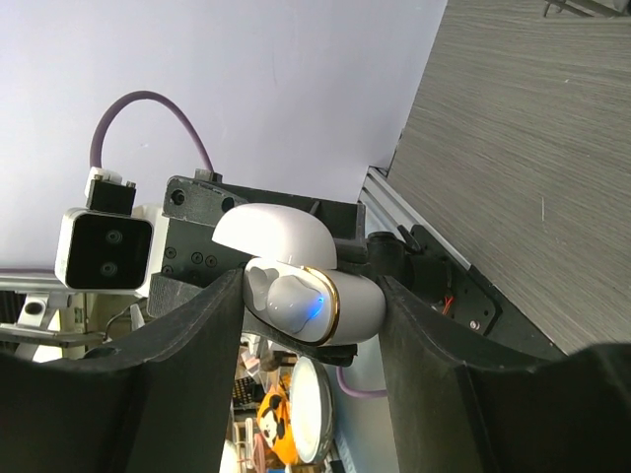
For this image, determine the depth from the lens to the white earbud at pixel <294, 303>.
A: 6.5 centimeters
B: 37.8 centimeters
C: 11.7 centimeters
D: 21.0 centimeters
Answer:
C
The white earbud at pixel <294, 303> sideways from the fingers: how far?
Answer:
left by 0.4 centimeters
